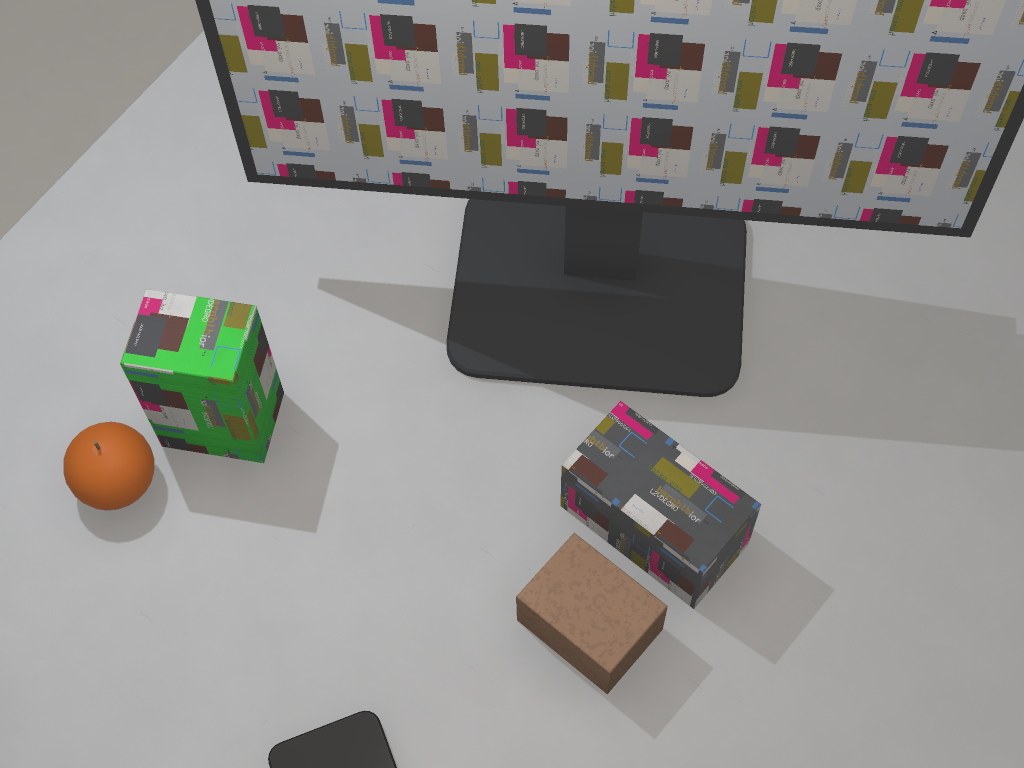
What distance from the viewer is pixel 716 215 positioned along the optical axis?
1079 mm

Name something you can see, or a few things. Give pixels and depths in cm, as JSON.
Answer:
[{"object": "monitor", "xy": [626, 148], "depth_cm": 102.0}]

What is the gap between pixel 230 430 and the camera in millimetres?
1086

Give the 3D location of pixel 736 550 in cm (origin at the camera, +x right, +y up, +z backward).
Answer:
(15.4, -11.4, -106.5)

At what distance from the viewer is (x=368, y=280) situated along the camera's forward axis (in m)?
1.20

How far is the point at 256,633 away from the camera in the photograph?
1.07 m

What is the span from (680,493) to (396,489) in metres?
0.21

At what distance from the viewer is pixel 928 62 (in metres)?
0.92

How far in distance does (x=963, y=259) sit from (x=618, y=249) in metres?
0.28

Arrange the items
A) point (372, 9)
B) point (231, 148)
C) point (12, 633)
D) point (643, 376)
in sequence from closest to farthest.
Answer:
point (372, 9), point (12, 633), point (643, 376), point (231, 148)

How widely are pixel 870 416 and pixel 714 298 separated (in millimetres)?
145

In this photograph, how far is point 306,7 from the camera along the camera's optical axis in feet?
3.05

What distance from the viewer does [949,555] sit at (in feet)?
3.57

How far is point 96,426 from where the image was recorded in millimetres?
1087

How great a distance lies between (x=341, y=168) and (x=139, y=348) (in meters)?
0.19

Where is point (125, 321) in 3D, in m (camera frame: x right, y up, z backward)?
(-0.295, 0.048, -1.186)

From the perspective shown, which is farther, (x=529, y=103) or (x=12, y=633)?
(x=12, y=633)

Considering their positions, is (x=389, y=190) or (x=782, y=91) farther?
(x=389, y=190)
